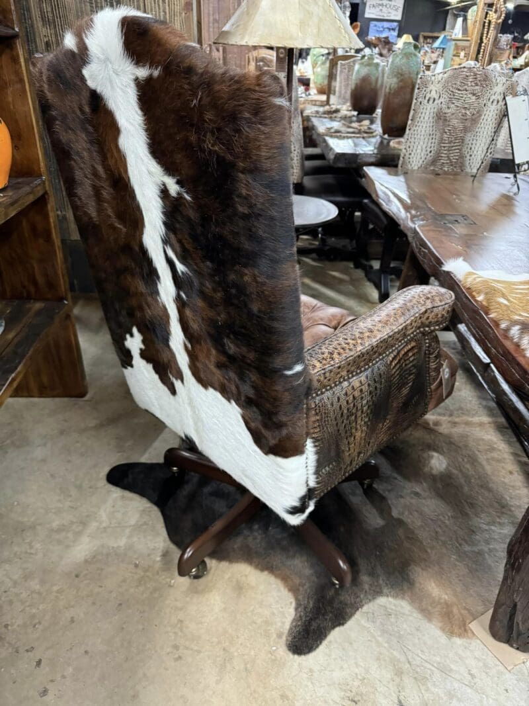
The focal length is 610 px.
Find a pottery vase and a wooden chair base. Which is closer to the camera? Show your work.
Pottery vase: pixel (400, 90), depth ≈ 282.2 cm
Wooden chair base: pixel (246, 512), depth ≈ 161.5 cm
Compare the depths: 161.5 < 282.2
Closer: wooden chair base
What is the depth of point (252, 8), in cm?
175.1
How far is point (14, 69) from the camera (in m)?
1.685
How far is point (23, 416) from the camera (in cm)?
208.6
